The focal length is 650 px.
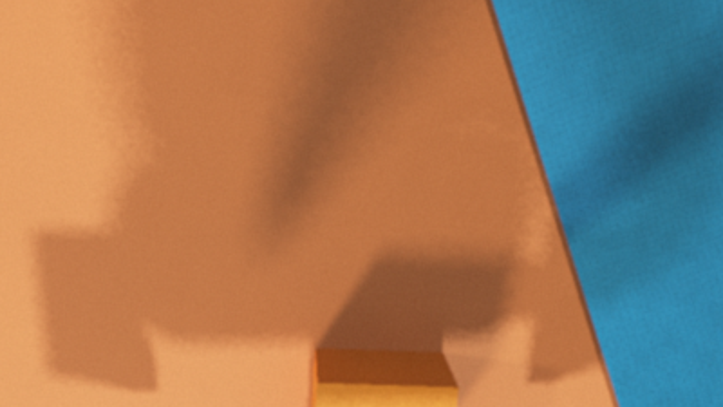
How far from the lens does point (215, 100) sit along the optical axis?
143 mm

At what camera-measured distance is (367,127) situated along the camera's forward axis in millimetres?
148

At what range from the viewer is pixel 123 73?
0.458ft

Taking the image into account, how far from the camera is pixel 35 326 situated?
0.502 ft

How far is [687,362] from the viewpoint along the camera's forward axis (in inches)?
49.98

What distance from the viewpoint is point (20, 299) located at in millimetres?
151

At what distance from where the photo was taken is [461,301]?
0.162 meters

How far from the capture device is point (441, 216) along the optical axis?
6.12 inches

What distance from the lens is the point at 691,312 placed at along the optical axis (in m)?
1.241
